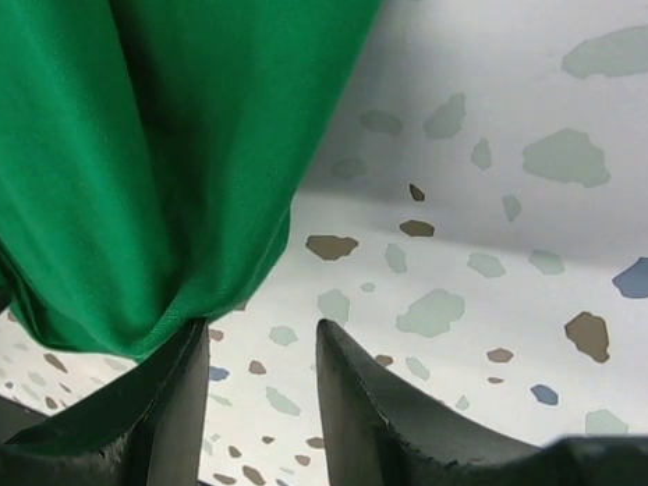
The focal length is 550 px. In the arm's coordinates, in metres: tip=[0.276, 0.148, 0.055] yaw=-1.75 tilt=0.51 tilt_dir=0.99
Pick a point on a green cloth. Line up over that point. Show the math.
Green cloth: pixel (92, 102)
Where the gripper would land: (329, 235)
Error right in the image: about -0.042 m
Error up in the image: about 0.057 m
Image right, in the arm's axes = (cos(yaw), sin(yaw)) = (cos(-1.75), sin(-1.75)) = (-0.178, -0.984)
Image up, in the arm's axes = (-sin(yaw), cos(yaw)) = (0.984, -0.178)
Move = error right * image right + error up * image up = -0.042 * (-0.178, -0.984) + 0.057 * (0.984, -0.178) = (0.064, 0.031) m
Target = tip + move = (0.276, 0.148) + (0.064, 0.031) = (0.340, 0.179) m
Distance to move = sqrt(0.064^2 + 0.031^2) = 0.071 m
Already lined up (within 0.02 m)? 0.071 >= 0.02, so no
